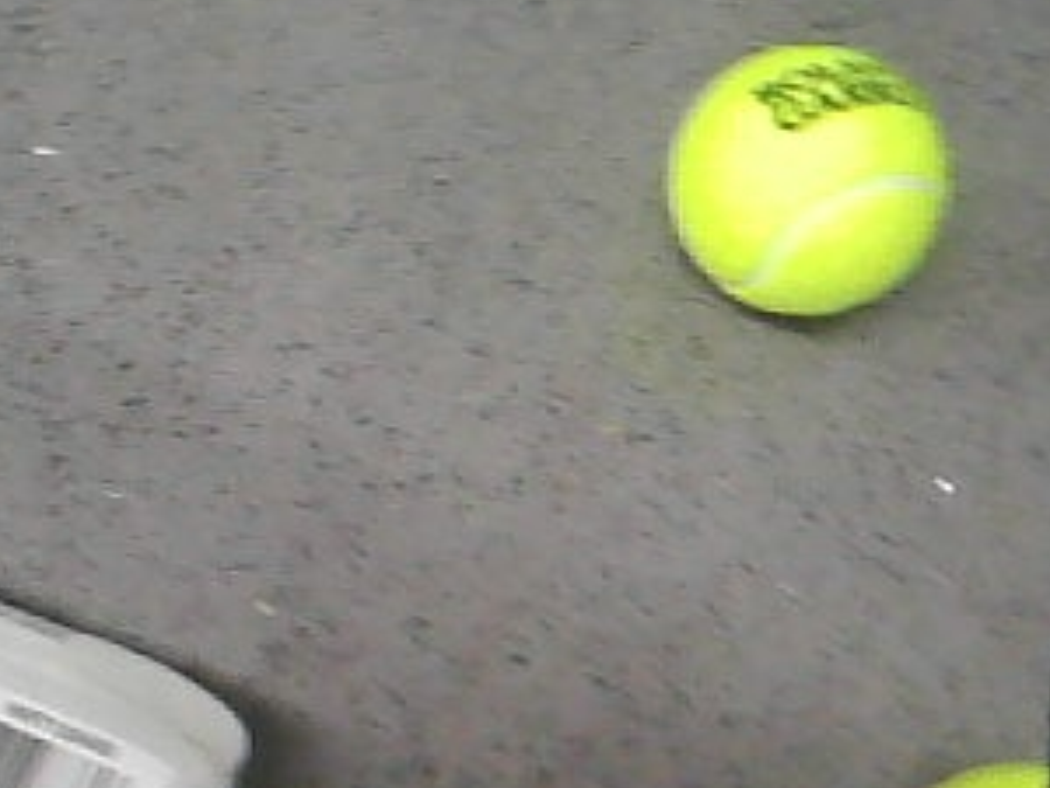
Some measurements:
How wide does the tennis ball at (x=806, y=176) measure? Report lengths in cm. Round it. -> around 7 cm
